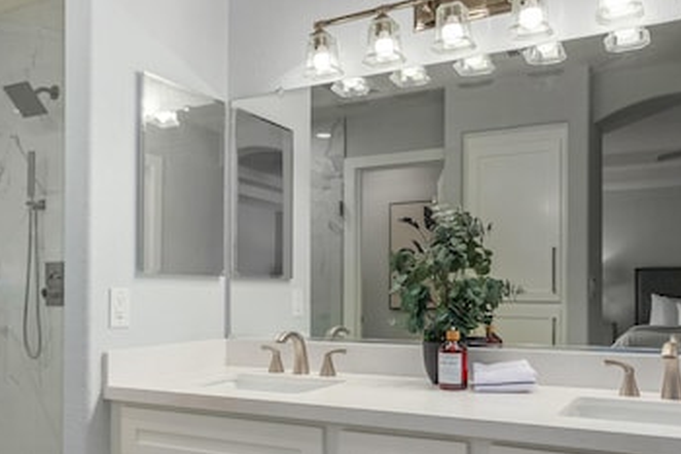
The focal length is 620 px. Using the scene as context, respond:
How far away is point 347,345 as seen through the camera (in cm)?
224

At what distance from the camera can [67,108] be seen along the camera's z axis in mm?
2083

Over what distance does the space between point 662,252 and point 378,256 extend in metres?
0.92

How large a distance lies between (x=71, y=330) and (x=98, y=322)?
0.09 meters

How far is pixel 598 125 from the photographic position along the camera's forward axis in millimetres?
1909

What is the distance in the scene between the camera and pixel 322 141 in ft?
7.89

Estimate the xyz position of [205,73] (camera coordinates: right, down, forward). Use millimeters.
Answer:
(-524, -591, 2531)

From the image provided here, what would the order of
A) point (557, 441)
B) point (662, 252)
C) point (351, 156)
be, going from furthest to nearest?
point (351, 156) → point (662, 252) → point (557, 441)

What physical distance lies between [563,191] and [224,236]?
1.31m

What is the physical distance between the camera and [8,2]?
10.2ft

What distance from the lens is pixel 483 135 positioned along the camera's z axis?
208cm

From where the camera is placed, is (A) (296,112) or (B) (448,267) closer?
(B) (448,267)

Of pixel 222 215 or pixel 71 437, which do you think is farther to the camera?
pixel 222 215

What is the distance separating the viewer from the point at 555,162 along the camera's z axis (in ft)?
6.37

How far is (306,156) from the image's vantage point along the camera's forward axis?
2.44m

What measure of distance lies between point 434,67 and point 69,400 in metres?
1.64

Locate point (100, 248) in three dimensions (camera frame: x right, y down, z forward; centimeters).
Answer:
(-76, 7, 202)

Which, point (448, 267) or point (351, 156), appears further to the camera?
point (351, 156)

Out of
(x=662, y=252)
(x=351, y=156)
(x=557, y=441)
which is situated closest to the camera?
(x=557, y=441)

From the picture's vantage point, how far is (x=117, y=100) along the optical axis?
2.14 metres

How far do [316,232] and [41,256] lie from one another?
41.1 inches

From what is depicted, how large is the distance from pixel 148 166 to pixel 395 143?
867 mm

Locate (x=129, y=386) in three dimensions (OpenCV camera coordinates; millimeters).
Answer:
(-665, 507, 1956)
